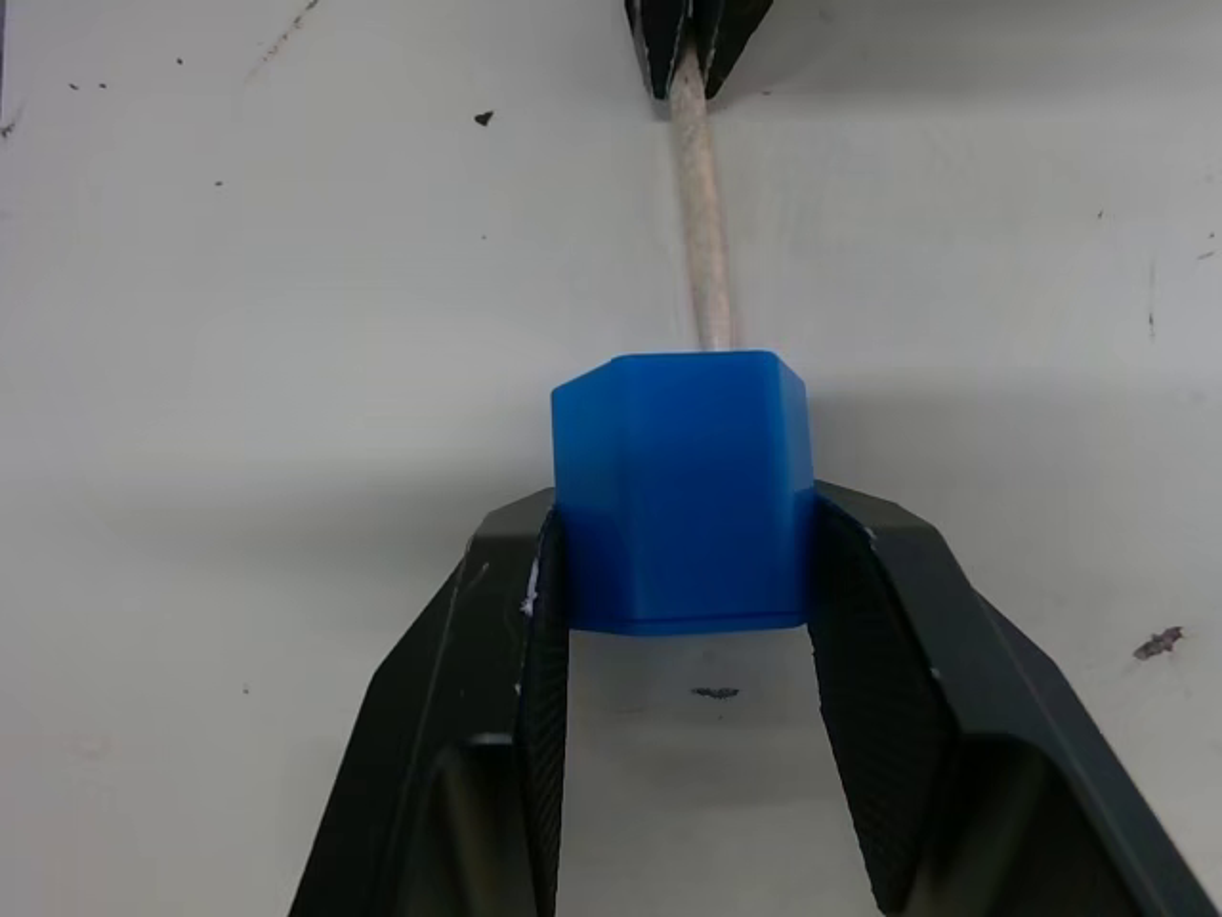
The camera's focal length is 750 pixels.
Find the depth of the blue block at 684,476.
That's 8 centimeters.
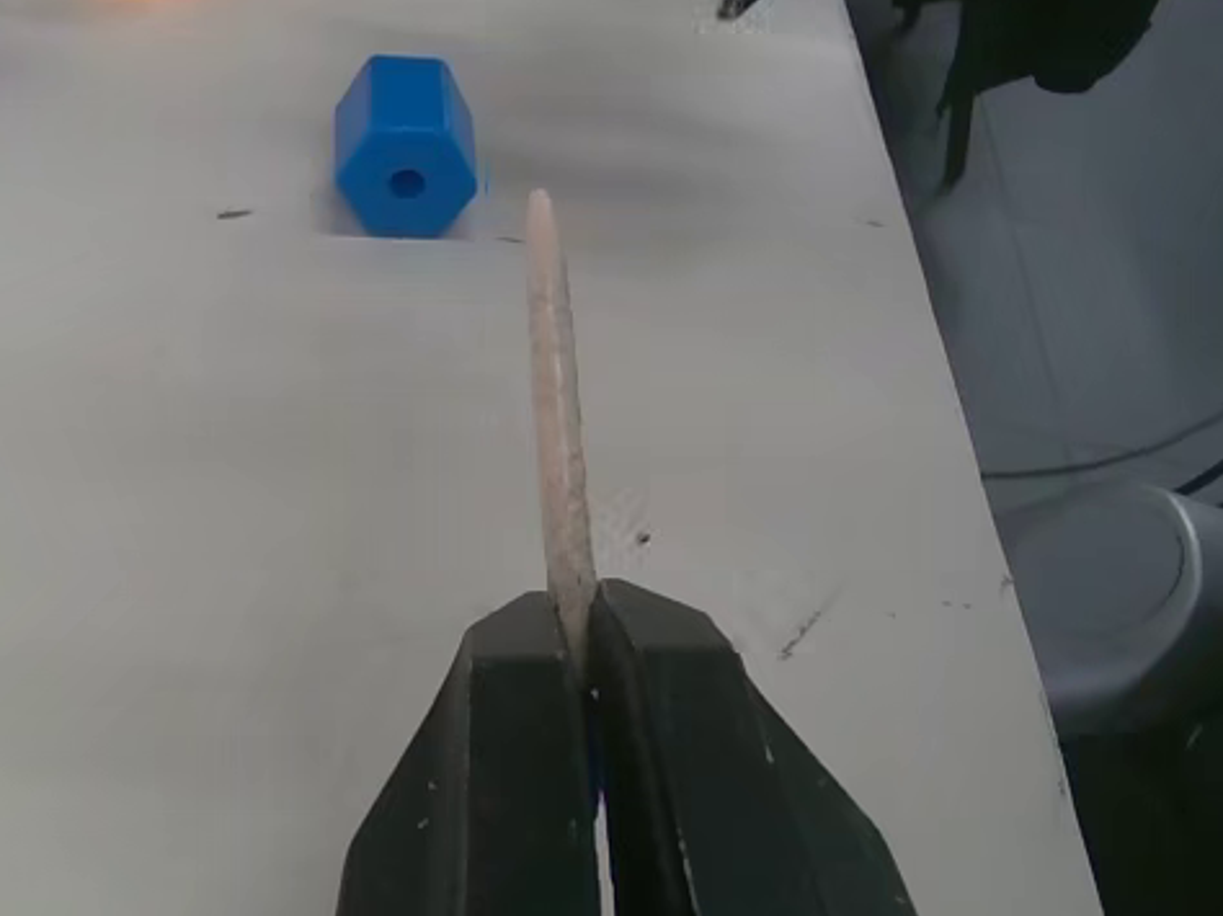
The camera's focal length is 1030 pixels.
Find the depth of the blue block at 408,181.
That's 23 centimeters.
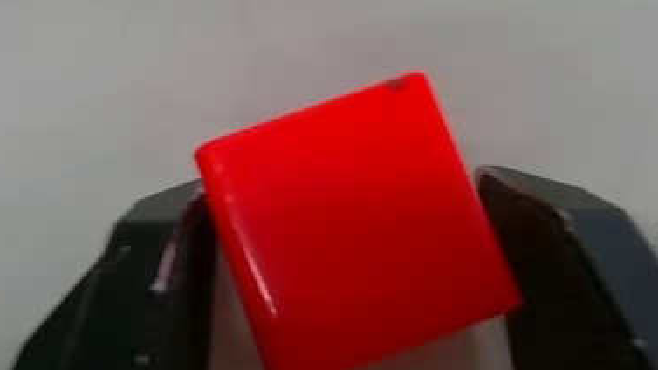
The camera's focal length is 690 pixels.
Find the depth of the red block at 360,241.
That's 8 centimeters.
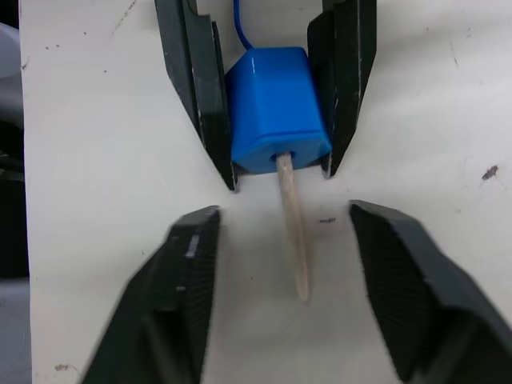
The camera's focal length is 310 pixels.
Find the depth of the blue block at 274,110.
That's 9 centimeters.
